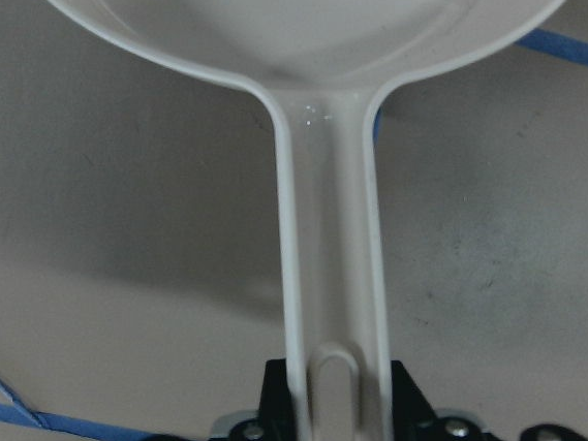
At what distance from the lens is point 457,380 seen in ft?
0.814

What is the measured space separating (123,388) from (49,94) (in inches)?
5.66

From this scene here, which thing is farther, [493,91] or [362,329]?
[493,91]

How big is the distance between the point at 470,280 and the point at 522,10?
125 millimetres

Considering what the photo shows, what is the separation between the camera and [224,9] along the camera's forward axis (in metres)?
0.206

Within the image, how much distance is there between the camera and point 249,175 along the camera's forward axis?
0.225 meters

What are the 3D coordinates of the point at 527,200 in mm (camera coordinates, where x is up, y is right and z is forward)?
(10, 115, 235)

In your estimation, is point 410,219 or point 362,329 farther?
point 410,219

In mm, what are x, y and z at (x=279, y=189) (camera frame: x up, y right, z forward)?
(9, -4, 146)

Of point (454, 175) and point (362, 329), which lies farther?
point (454, 175)

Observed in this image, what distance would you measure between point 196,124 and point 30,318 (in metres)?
0.122

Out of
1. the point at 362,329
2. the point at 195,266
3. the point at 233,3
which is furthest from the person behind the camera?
the point at 195,266

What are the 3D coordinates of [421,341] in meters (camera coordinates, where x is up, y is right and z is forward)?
(-0.062, 0.065, 0.243)

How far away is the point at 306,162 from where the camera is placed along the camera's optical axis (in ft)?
0.507

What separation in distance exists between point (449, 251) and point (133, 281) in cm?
15.4

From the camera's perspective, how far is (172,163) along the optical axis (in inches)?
8.73

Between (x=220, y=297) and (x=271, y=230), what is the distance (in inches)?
1.62

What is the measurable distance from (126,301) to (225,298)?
0.047m

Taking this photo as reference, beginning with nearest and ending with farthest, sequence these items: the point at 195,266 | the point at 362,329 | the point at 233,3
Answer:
the point at 362,329 → the point at 233,3 → the point at 195,266

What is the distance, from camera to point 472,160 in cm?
23.0

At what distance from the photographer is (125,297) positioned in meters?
0.230

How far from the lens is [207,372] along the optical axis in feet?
0.784

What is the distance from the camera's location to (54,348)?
0.763 ft
